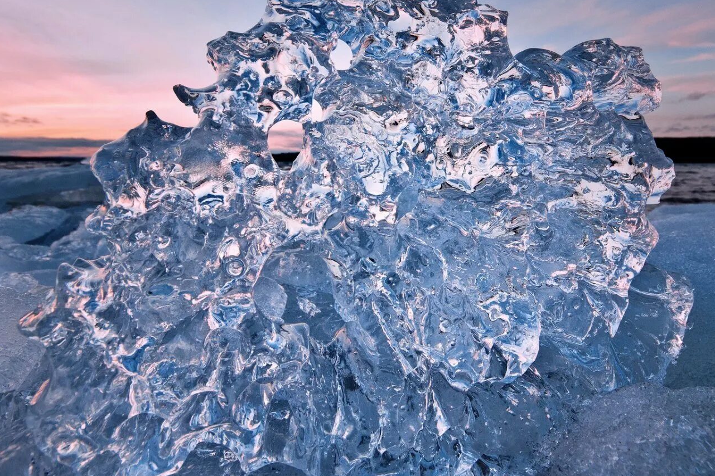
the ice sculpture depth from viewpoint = 39.5 cm.
